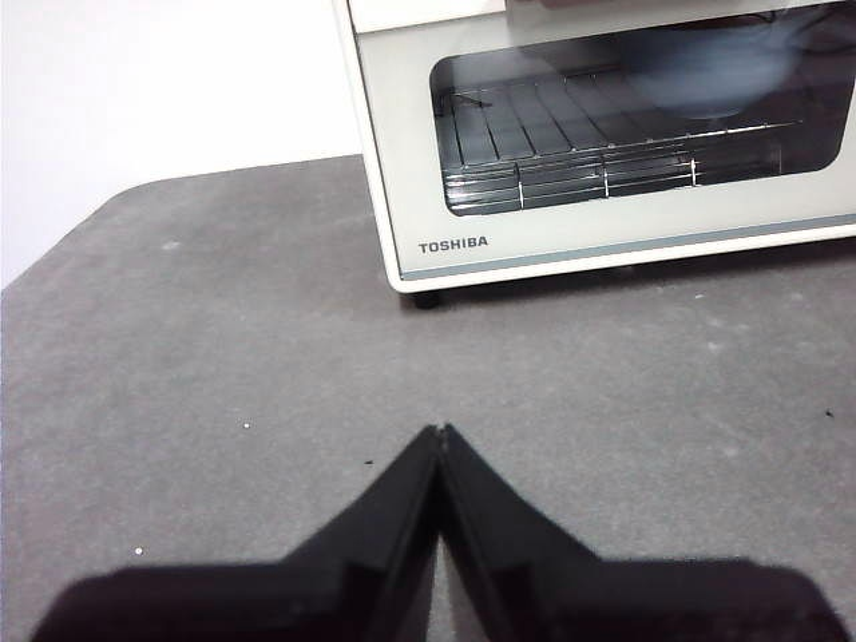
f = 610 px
To land the fingertips on the oven at column 602, row 161, translate the gripper 9.1 centimetres to the right, 3.6 centimetres up and 24.6 centimetres forward.
